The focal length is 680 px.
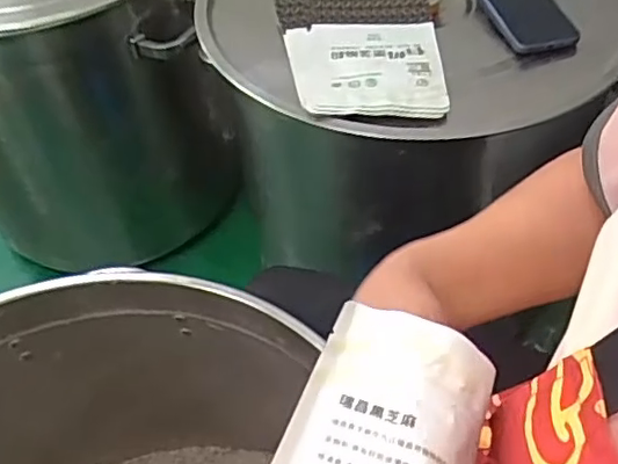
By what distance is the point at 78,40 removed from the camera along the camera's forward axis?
0.90 meters

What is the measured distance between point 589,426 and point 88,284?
48.1cm

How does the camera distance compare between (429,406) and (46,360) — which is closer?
(429,406)

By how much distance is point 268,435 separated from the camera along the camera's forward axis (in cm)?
85.0

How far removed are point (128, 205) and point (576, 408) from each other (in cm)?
99.4

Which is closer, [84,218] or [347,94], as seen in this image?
[347,94]

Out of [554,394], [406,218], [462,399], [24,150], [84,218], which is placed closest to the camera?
[554,394]

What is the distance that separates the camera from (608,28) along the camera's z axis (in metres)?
0.73

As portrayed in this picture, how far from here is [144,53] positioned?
37.28 inches

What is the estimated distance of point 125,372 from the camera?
726 millimetres

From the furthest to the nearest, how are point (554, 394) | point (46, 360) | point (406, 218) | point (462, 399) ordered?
point (406, 218) → point (46, 360) → point (462, 399) → point (554, 394)

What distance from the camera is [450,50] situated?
2.413 feet

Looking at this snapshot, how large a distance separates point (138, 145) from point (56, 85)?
17.1cm

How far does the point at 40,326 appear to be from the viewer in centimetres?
63.8

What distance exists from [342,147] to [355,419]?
1.401ft

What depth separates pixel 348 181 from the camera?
714mm

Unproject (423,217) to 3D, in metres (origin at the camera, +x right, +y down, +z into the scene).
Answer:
(0.128, -0.016, 0.754)

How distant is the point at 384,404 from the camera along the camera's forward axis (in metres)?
0.28

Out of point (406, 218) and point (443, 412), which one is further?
point (406, 218)

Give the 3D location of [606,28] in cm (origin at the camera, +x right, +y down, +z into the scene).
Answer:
(32.2, -22.0, 73.2)

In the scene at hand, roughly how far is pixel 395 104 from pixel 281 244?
0.986ft

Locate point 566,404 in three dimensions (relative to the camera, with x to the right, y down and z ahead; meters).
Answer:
(0.097, 0.065, 0.252)

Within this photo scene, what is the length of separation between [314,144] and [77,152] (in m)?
0.50
